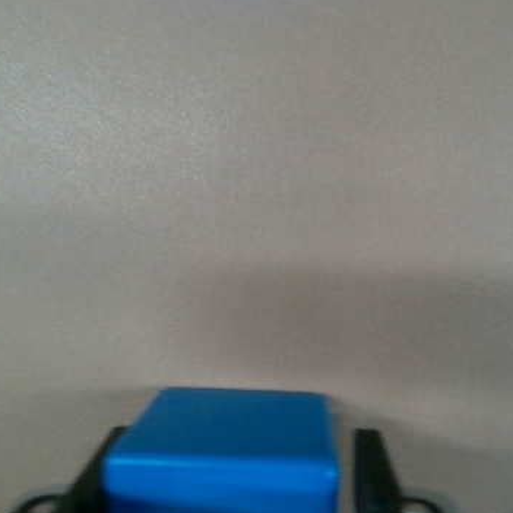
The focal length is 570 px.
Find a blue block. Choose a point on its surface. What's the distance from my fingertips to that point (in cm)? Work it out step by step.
Where the fingertips would meet: at (251, 458), depth ≈ 16.4 cm
Blue block: at (221, 480), depth ≈ 12.1 cm
Ahead = object depth - fingertip depth = 12.1 - 16.4 = -4.3 cm
Right of the fingertips ≈ -0.4 cm
Down from the fingertips ≈ -1.1 cm
Straight-line distance = sqrt(ahead^2 + right^2 + down^2) = sqrt((-4.3)^2 + (-0.4)^2 + (-1.1)^2) = 4.5 cm
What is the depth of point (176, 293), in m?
0.164
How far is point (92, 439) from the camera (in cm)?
16.8
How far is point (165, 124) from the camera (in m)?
0.161
